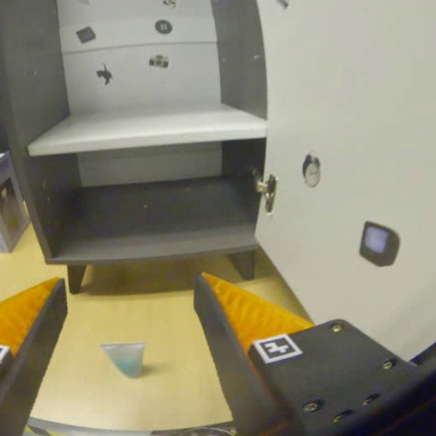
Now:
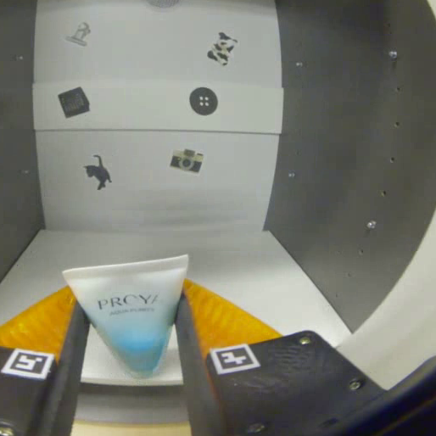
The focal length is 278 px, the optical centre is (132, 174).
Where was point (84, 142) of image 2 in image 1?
[94, 57]
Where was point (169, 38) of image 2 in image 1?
out of view
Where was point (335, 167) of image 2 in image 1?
[237, 43]
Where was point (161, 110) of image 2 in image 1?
[139, 34]
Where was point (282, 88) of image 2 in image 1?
[213, 17]
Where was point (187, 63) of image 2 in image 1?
[151, 8]
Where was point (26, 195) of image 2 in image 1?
[62, 87]
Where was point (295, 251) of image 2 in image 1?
[237, 104]
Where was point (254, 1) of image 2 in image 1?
out of view
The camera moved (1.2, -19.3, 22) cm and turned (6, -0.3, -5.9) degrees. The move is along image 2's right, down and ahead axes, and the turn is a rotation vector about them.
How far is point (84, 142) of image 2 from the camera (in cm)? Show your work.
Match in image 1: (94, 57)
Lens distortion: too large to triangulate
Depth ≈ 37.0 cm
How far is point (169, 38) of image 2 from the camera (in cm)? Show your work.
Match in image 1: out of view, so can't triangulate
Depth ≈ 33.1 cm
